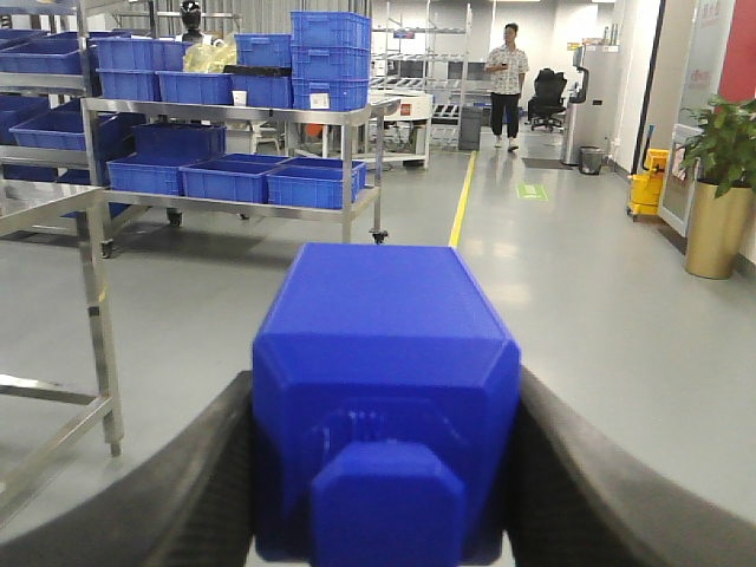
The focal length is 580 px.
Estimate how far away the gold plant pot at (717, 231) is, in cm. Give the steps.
Physical span: about 47.4 cm
Edge pixels: (711, 278), (723, 196)
Span in pixels = sqrt((723 - 711)^2 + (278 - 196)^2) = 83 px
Distance = focal length * physical span / span in pixels = 580 * 47.4 / 83 = 331.2 cm
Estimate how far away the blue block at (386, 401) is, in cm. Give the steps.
Physical span: about 4.4 cm
Edge pixels: (254, 401), (516, 401)
Span in pixels = 516 - 254 = 262 px
Distance = focal length * physical span / span in pixels = 580 * 4.4 / 262 = 9.7 cm
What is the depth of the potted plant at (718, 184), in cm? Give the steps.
Physical span: about 101.0 cm
Edge pixels: (718, 96), (718, 278)
Span in pixels = 278 - 96 = 182 px
Distance = focal length * physical span / span in pixels = 580 * 101.0 / 182 = 321.9 cm
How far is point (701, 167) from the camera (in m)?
3.47
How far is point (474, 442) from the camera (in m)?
0.09
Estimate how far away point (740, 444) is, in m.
1.86
